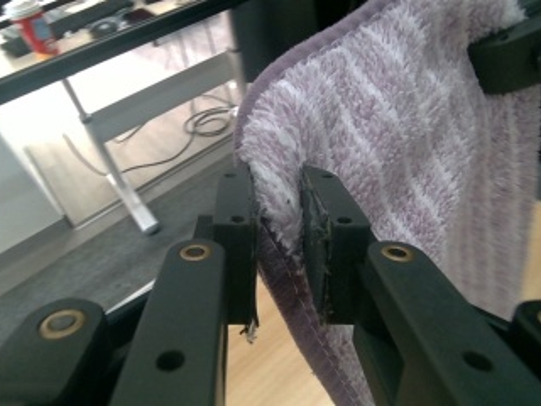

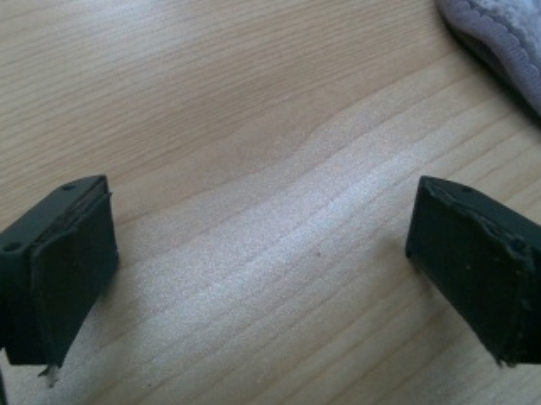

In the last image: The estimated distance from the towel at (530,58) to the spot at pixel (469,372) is 102 mm.
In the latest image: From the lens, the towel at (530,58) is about 128 mm away.
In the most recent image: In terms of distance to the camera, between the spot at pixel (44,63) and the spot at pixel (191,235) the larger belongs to the spot at pixel (44,63).
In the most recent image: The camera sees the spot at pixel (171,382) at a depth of 88 mm.
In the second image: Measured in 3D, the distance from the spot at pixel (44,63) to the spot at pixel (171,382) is 118 mm.
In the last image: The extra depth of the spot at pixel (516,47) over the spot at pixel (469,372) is 31 mm.
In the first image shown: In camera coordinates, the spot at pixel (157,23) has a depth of 845 mm.
